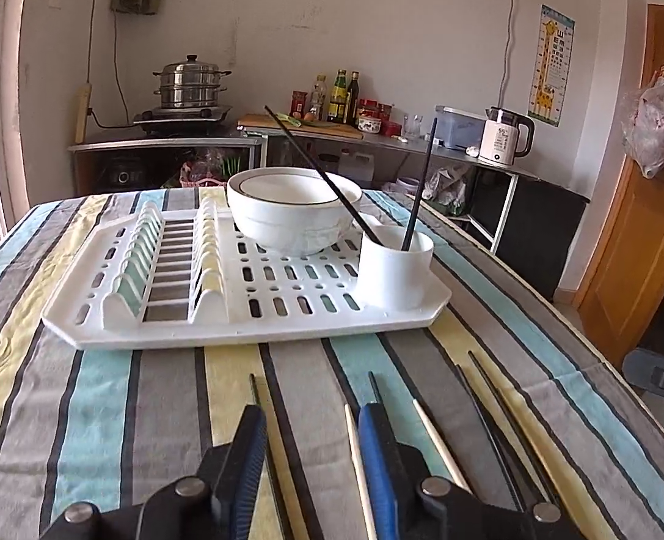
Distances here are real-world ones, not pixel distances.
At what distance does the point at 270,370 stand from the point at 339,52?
1625mm

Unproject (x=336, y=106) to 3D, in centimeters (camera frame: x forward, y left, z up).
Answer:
(156.2, -2.9, 72.7)

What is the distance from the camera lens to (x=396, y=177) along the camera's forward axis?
5.851 feet

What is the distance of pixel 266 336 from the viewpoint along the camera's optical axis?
0.28 m

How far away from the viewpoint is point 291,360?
0.924 ft

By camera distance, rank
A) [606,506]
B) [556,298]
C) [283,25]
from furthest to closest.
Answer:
1. [556,298]
2. [283,25]
3. [606,506]

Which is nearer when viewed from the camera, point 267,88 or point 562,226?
point 267,88

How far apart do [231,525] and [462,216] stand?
1.84m

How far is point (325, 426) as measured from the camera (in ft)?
0.76

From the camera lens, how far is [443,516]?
62 mm

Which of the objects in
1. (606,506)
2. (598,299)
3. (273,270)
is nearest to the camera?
(606,506)

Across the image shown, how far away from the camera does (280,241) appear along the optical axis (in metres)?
0.39

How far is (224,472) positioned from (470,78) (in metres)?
1.94

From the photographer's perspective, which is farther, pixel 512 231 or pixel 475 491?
pixel 512 231

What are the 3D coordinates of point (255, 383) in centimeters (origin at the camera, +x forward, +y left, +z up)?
(25.4, 5.5, -8.0)

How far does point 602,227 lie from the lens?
5.788 ft

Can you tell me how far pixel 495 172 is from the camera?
1.68 metres

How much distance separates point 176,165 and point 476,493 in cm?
147.8

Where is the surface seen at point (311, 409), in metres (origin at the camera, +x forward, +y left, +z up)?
(0.241, 0.013, -0.093)

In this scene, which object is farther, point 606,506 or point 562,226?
point 562,226

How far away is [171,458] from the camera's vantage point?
18.7cm

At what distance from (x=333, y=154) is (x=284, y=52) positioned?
0.53m

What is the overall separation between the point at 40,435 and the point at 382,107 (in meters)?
1.72
